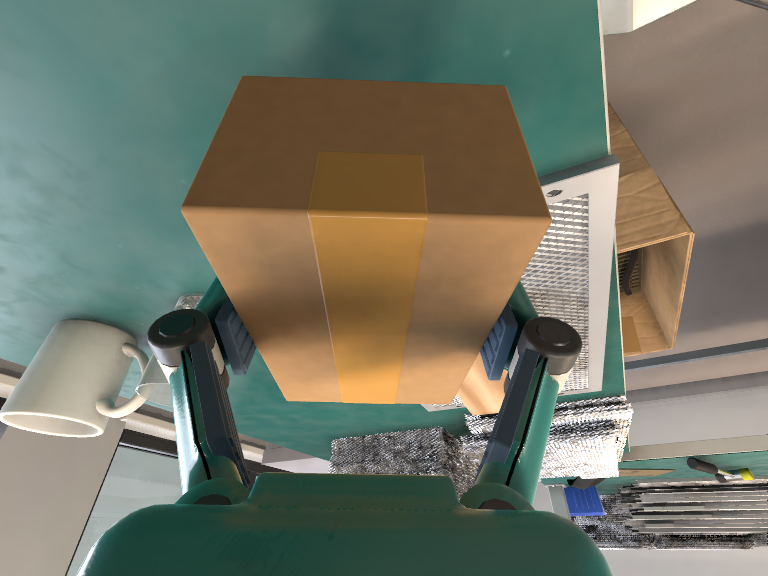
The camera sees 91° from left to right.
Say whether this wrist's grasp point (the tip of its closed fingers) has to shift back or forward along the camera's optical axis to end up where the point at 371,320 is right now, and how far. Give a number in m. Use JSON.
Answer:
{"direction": "back", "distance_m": 0.033}

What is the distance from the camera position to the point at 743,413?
2.284m

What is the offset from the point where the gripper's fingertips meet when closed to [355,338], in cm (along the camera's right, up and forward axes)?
(-0.4, -1.8, -2.4)

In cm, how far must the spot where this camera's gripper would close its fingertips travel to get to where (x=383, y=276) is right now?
5.0

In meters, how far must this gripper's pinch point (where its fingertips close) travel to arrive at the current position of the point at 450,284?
0.051

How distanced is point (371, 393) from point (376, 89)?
0.109 meters

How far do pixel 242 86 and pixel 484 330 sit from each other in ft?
0.303

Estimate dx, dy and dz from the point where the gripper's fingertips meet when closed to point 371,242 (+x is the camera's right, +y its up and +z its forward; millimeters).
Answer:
(2, 7, -59)

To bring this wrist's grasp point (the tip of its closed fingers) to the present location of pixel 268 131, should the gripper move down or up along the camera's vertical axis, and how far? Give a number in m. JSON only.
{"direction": "up", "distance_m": 0.033}

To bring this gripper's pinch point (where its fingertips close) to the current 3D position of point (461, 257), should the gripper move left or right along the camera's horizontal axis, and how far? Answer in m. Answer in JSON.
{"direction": "right", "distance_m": 0.021}

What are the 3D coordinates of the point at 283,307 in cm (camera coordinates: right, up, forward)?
(-2.7, -0.5, 9.9)

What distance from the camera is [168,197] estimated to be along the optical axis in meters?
0.244

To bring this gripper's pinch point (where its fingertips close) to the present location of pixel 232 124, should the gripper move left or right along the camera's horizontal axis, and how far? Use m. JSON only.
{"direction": "left", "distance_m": 0.030}

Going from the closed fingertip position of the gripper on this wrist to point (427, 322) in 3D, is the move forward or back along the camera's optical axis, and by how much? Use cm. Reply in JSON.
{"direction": "back", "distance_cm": 3.2}

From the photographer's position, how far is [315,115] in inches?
3.54

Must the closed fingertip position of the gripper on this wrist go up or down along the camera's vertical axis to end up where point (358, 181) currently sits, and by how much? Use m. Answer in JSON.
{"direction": "up", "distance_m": 0.019}

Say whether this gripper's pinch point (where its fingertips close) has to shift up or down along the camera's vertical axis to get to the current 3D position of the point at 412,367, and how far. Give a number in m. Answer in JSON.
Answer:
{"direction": "down", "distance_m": 0.031}

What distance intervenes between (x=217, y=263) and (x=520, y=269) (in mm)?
68

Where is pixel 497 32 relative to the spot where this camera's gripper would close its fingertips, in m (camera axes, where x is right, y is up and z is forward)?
(0.055, 0.110, 0.029)

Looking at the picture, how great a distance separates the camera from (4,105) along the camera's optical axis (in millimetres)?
195
